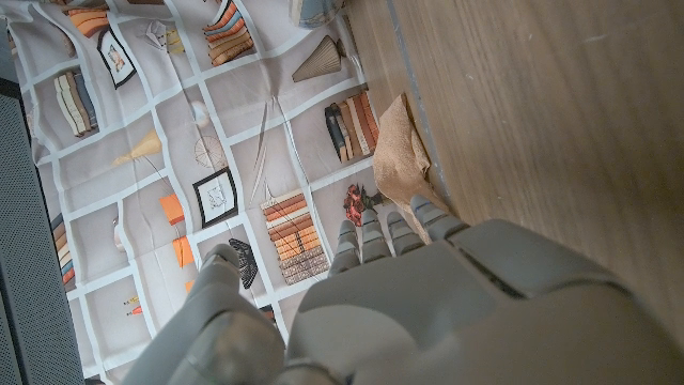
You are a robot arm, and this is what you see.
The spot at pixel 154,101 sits 56.8 centimetres from the camera.
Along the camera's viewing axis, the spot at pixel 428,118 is 25.8 centimetres out.
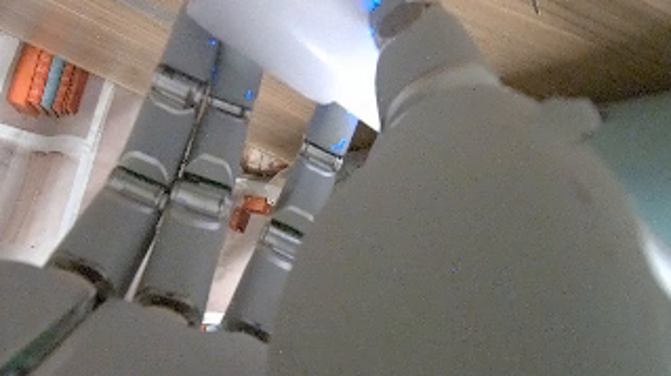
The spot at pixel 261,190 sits 68.9 centimetres from the camera.
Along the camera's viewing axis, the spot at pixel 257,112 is 56.5 centimetres out.
